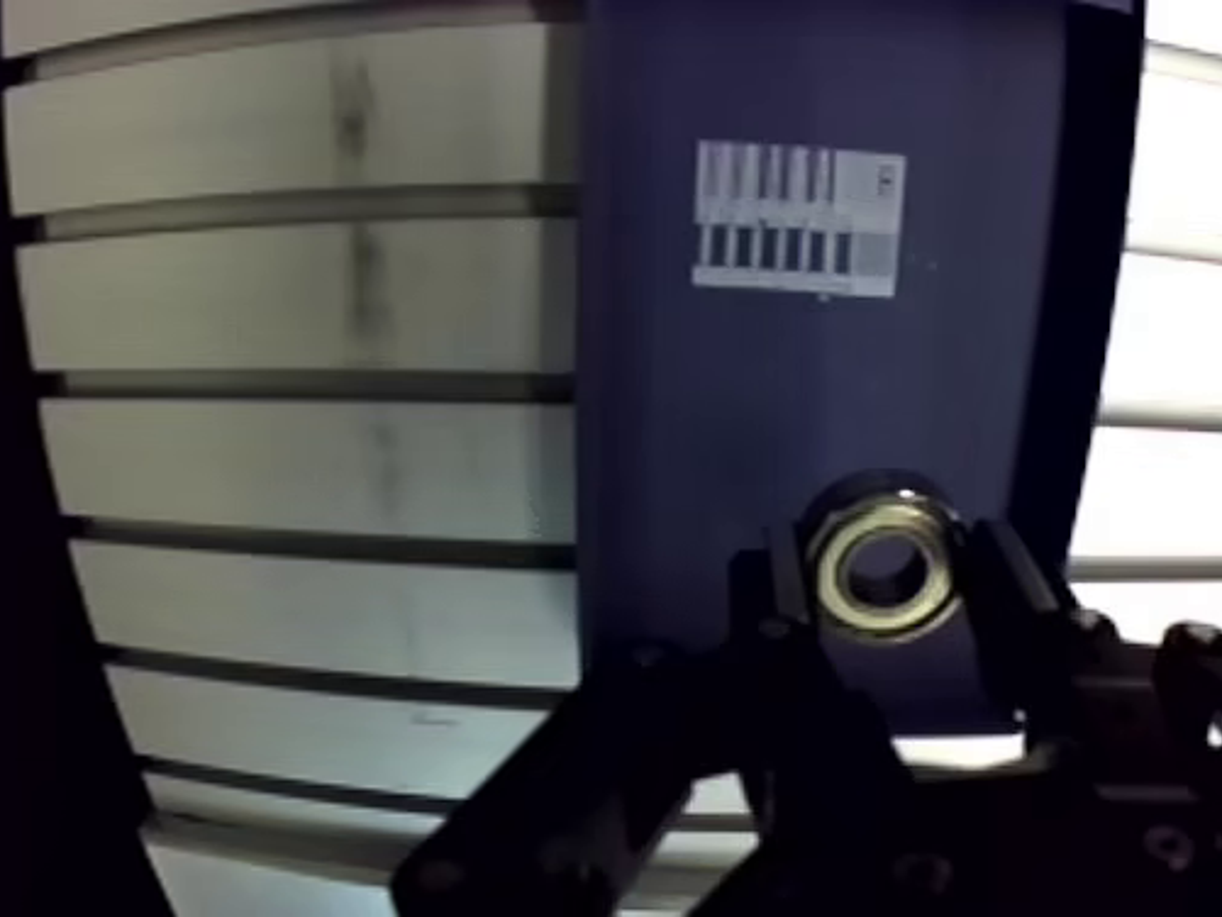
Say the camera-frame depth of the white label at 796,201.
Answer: Estimated at 22.0 centimeters.
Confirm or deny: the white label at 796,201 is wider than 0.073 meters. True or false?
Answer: false
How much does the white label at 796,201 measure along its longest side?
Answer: Roughly 5.0 centimeters.
